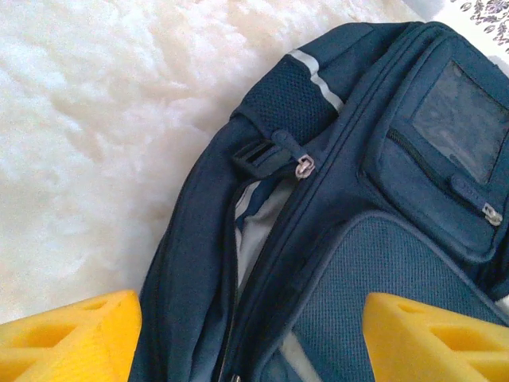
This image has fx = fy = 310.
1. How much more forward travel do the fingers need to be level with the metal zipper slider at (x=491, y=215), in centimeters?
12.6 cm
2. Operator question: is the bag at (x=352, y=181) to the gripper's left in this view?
no
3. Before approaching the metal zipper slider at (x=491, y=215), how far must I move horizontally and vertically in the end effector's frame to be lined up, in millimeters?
right by 173 mm, then down by 40 mm
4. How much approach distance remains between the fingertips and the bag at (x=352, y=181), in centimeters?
12.1 cm
